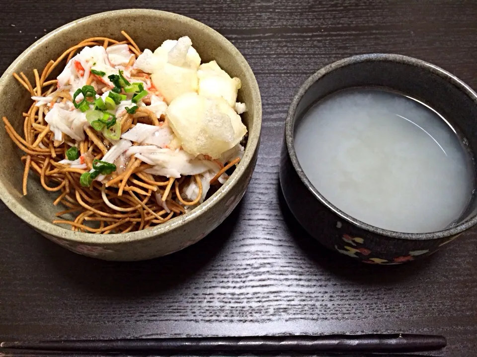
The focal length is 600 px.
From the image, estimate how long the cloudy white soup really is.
about 10.2 cm
